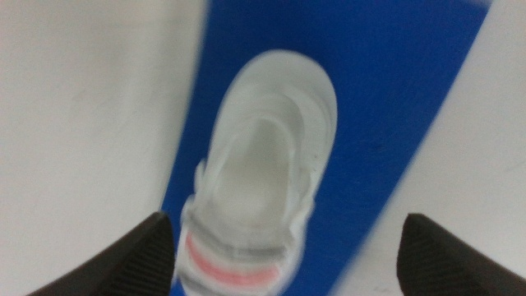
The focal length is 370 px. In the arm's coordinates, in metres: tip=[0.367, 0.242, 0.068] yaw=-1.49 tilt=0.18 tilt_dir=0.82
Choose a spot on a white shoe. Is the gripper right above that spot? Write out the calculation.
White shoe: pixel (247, 210)
Where the gripper would land: (289, 195)
Offset right in the image ≈ -0.020 m
Offset up in the image ≈ -0.009 m
Image right, in the arm's axes = (cos(yaw), sin(yaw)) = (cos(-1.49), sin(-1.49)) = (0.081, -0.997)
Image up, in the arm's axes = (-sin(yaw), cos(yaw)) = (0.997, 0.081)
Move = offset right · image right + offset up · image up = -0.020 · (0.081, -0.997) + (-0.009) · (0.997, 0.081) = (-0.011, 0.019) m
New position = tip + move = (0.367, 0.242) + (-0.011, 0.019) = (0.356, 0.261) m
Length of the move = √((-0.011)² + 0.019²) = 0.022 m
Lined up (within 0.02 m)? 0.022 ≥ 0.02, so no
